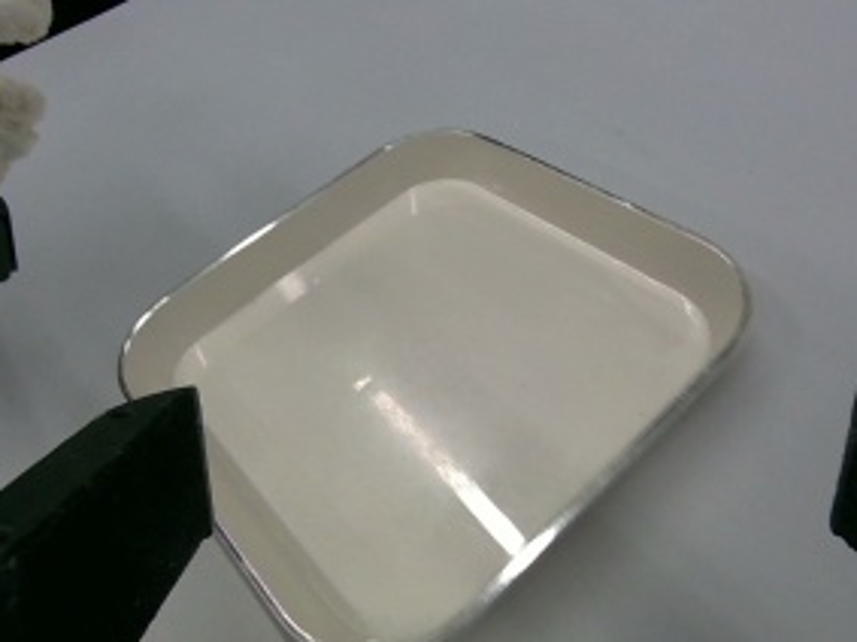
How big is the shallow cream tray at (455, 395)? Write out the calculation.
Actual span ≈ 15.4 cm
Edges: (219, 531), (652, 215)
Span in the image = √((652 - 219)² + (531 - 215)²) = 536 px
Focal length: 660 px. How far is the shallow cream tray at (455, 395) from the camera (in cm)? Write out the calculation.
Distance from the camera = focal length × actual span / span in the image = 660 × 15.4 / 536 = 19.0 cm
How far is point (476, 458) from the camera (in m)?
0.18
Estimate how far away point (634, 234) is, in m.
0.20
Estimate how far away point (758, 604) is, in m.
0.14
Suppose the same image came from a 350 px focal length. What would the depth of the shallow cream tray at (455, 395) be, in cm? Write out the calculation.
Distance from the camera = focal length × actual span / span in the image = 350 × 15.4 / 536 = 10.1 cm
